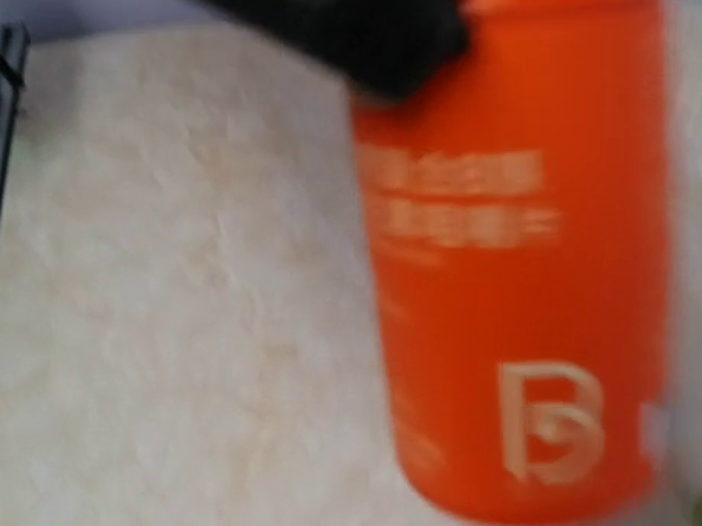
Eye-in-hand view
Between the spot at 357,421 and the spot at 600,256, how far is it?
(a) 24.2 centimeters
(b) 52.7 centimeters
(a) 24.2 centimeters
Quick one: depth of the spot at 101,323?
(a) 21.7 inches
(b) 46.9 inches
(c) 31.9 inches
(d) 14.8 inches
(d) 14.8 inches
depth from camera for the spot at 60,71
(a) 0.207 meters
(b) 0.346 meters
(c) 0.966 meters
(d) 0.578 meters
(d) 0.578 meters
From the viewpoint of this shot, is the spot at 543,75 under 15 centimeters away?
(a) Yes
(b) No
(a) Yes
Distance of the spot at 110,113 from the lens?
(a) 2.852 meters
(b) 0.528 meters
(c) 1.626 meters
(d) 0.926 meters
(b) 0.528 meters
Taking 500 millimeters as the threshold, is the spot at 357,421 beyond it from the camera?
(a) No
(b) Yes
(a) No
